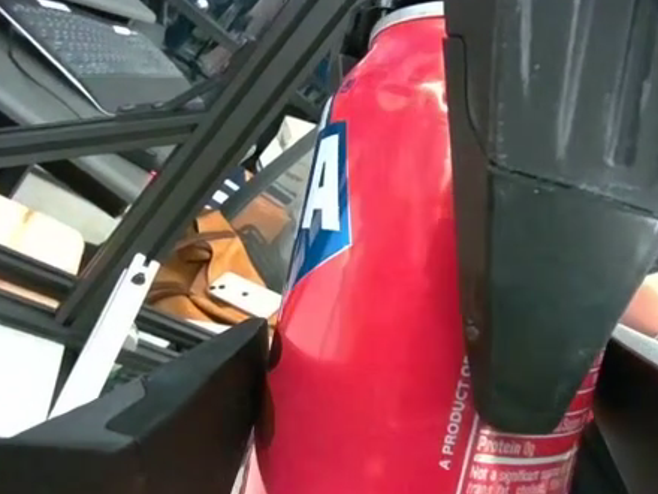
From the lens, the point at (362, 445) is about 8 centimeters away.
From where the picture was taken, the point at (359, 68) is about 9 centimeters away.
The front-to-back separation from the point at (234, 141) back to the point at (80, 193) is 22 centimeters.
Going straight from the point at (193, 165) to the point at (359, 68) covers 29 centimeters.
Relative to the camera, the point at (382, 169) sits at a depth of 8 centimeters.
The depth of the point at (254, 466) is 9 centimeters.
